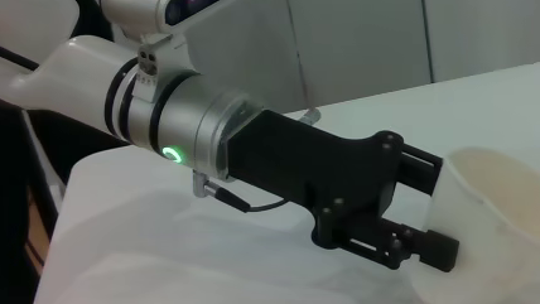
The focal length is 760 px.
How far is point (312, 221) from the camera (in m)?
0.568
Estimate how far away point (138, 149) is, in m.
0.728
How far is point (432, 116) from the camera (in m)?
0.725
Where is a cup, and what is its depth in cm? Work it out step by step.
Pixel: (510, 225)
Edges: (440, 170), (519, 286)
Size in pixels = sqrt((519 - 440)**2 + (286 - 170)**2) = 140 px
True size ~ 7.3 cm
Depth = focal length * true size / size in pixels = 760 * 7.3 / 140 = 39.6 cm
